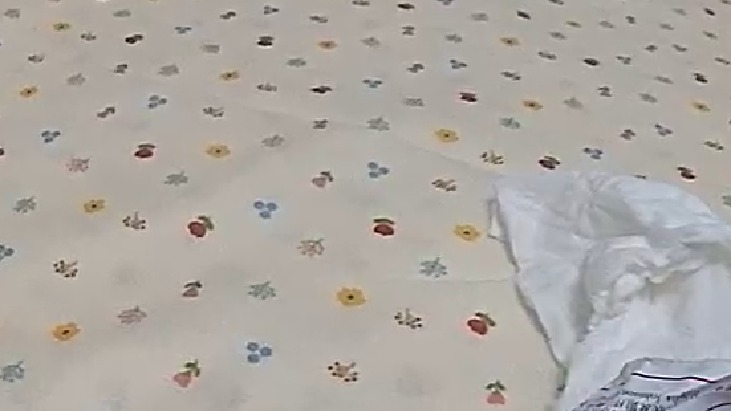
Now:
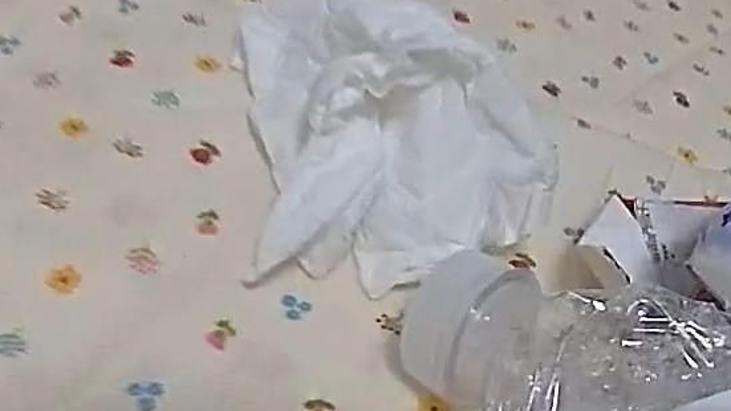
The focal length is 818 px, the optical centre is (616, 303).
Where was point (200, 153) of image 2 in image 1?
[477, 324]
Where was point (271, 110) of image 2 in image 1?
[540, 283]
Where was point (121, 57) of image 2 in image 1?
[381, 225]
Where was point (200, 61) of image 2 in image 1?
[460, 229]
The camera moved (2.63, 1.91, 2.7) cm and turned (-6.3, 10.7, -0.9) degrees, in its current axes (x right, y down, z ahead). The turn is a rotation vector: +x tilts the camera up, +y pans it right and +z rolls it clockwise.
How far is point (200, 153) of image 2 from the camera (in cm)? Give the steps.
In image 1: (477, 324)
Lens distortion: too large to triangulate
Estimated depth ≈ 18.7 cm
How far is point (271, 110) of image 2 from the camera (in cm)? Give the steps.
In image 1: (540, 283)
Lens distortion: too large to triangulate
Estimated depth ≈ 20.7 cm
